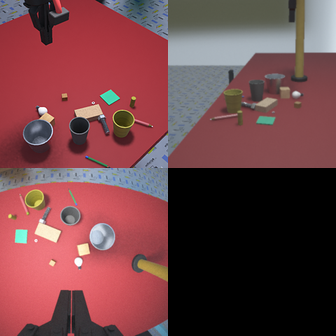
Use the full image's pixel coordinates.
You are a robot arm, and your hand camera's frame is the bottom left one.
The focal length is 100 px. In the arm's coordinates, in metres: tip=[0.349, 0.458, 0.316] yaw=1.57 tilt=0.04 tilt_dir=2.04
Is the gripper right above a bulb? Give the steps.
Bulb: at (78, 262)
Where the gripper would land: (69, 255)
Offset right in the image ≈ 0.037 m
Offset up in the image ≈ -0.023 m
Image right, in the arm's axes = (cos(yaw), sin(yaw)) = (cos(1.57), sin(1.57)) = (0.001, 1.000)
Image up, in the arm's axes = (-sin(yaw), cos(yaw)) = (-1.000, 0.001)
Move = offset right × image right + offset up × image up = 0.037 × (0.001, 1.000) + (-0.023) × (-1.000, 0.001) = (0.023, 0.037) m
New position = tip + move = (0.349, 0.458) + (0.023, 0.037) = (0.372, 0.495) m
Length of the move = √(0.023² + 0.037²) = 0.044 m
Lined up (within 0.02 m)? 0.044 ≥ 0.02, so no
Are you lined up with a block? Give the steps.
Block: at (52, 262)
Where the gripper would land: (69, 255)
Offset right in the image ≈ -0.064 m
Offset up in the image ≈ -0.026 m
Image right, in the arm's axes = (cos(yaw), sin(yaw)) = (cos(1.57), sin(1.57)) = (0.001, 1.000)
Image up, in the arm's axes = (-sin(yaw), cos(yaw)) = (-1.000, 0.001)
Move = offset right × image right + offset up × image up = -0.064 × (0.001, 1.000) + (-0.026) × (-1.000, 0.001) = (0.026, -0.064) m
New position = tip + move = (0.349, 0.458) + (0.026, -0.064) = (0.375, 0.394) m
Length of the move = √(0.026² + (-0.064)²) = 0.069 m
Lined up (within 0.02 m)? 0.069 ≥ 0.02, so no
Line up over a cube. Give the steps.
Cube: at (83, 249)
Where the gripper would land: (69, 255)
Offset right in the image ≈ 0.053 m
Offset up in the image ≈ 0.028 m
Image right, in the arm's axes = (cos(yaw), sin(yaw)) = (cos(1.57), sin(1.57)) = (0.001, 1.000)
Image up, in the arm's axes = (-sin(yaw), cos(yaw)) = (-1.000, 0.001)
Move = offset right × image right + offset up × image up = 0.053 × (0.001, 1.000) + 0.028 × (-1.000, 0.001) = (-0.028, 0.053) m
New position = tip + move = (0.349, 0.458) + (-0.028, 0.053) = (0.321, 0.511) m
Length of the move = √((-0.028)² + 0.053²) = 0.060 m
Lined up before moving (within 0.02 m)? 0.060 ≥ 0.02, so no
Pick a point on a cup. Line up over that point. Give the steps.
Cup: at (102, 236)
Where the gripper would land: (69, 255)
Offset right in the image ≈ 0.136 m
Offset up in the image ≈ 0.079 m
Image right, in the arm's axes = (cos(yaw), sin(yaw)) = (cos(1.57), sin(1.57)) = (0.001, 1.000)
Image up, in the arm's axes = (-sin(yaw), cos(yaw)) = (-1.000, 0.001)
Move = offset right × image right + offset up × image up = 0.136 × (0.001, 1.000) + 0.079 × (-1.000, 0.001) = (-0.079, 0.136) m
New position = tip + move = (0.349, 0.458) + (-0.079, 0.136) = (0.270, 0.594) m
Length of the move = √((-0.079)² + 0.136²) = 0.157 m
Lined up before moving (within 0.02 m)? 0.157 ≥ 0.02, so no
